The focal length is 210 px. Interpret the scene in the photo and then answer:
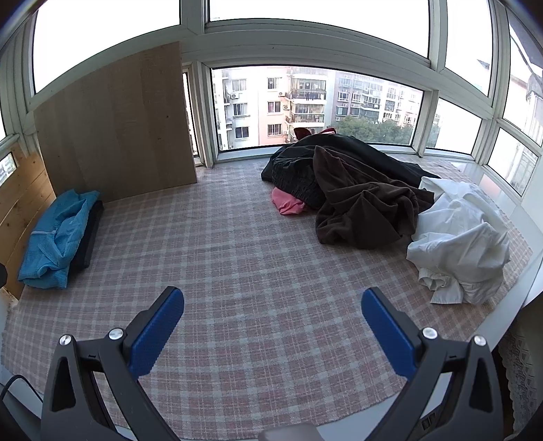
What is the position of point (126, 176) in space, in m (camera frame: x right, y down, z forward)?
(-0.423, -0.131, 0.510)

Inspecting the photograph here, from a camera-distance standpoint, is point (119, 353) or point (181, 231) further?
point (181, 231)

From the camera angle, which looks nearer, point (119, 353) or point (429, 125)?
point (119, 353)

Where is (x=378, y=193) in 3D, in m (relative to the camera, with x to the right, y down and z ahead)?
(0.199, -0.051, 0.361)

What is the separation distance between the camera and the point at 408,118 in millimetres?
705

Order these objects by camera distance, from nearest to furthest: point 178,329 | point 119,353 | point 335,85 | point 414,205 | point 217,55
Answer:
1. point 119,353
2. point 178,329
3. point 414,205
4. point 217,55
5. point 335,85

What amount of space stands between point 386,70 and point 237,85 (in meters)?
0.491

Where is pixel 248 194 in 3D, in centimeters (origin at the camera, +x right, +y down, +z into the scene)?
(-5.7, -6.6, 53.4)

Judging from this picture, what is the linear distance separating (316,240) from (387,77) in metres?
0.649

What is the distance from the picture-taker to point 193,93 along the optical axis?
48.8cm

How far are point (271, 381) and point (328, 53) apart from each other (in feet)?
2.453

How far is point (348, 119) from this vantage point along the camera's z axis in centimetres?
68.4

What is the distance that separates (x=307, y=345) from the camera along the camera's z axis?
10.44 inches

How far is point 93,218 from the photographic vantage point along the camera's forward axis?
1.404ft

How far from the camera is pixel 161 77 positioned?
0.391 meters

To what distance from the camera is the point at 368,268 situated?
363mm

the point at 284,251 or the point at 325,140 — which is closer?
the point at 284,251

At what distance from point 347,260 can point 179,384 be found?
0.356m

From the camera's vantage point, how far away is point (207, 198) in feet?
1.720

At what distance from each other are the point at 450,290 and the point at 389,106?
70.4 centimetres

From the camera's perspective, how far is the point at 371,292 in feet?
0.317

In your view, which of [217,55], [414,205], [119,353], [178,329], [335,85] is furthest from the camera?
[335,85]

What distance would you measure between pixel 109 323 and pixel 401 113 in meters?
1.124
